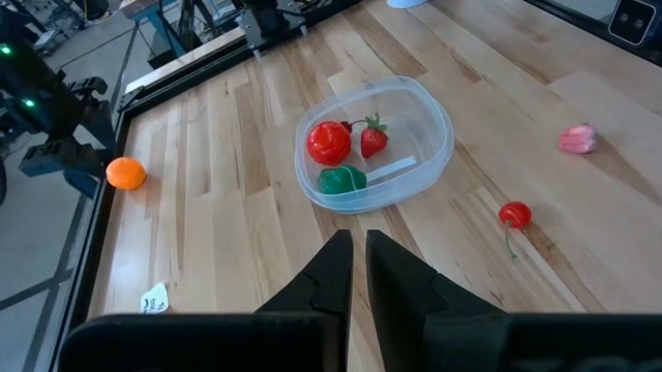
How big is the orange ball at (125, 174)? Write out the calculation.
Physical size ≈ 5.0 cm
Endpoints: (125, 157), (125, 189)
Size in the image = 189 - 157 = 32 px
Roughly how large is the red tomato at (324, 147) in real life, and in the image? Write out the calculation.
Physical size ≈ 5.2 cm
Endpoints: (313, 159), (344, 128)
Size in the image = sqrt((344 - 313)^2 + (159 - 128)^2) = 44 px
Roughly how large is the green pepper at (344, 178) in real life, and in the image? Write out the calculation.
Physical size ≈ 5.2 cm
Endpoints: (317, 184), (364, 175)
Size in the image = sqrt((364 - 317)^2 + (184 - 175)^2) = 48 px
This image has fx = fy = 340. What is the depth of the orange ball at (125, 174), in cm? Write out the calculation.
Depth = focal length * physical size / size in the image = 340 * 5.0 / 32 = 53.1 cm
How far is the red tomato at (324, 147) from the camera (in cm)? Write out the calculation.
Depth = focal length * physical size / size in the image = 340 * 5.2 / 44 = 40.2 cm
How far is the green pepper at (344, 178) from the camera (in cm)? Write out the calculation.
Depth = focal length * physical size / size in the image = 340 * 5.2 / 48 = 36.8 cm
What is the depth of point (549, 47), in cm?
41.8
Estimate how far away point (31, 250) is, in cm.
209.8
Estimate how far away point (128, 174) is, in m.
0.52
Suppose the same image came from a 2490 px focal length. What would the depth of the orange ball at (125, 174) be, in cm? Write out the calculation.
Depth = focal length * physical size / size in the image = 2490 * 5.0 / 32 = 389.1 cm
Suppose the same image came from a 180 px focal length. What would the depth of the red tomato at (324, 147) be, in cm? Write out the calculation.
Depth = focal length * physical size / size in the image = 180 * 5.2 / 44 = 21.3 cm
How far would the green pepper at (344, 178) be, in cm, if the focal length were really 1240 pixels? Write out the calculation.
Depth = focal length * physical size / size in the image = 1240 * 5.2 / 48 = 134.3 cm
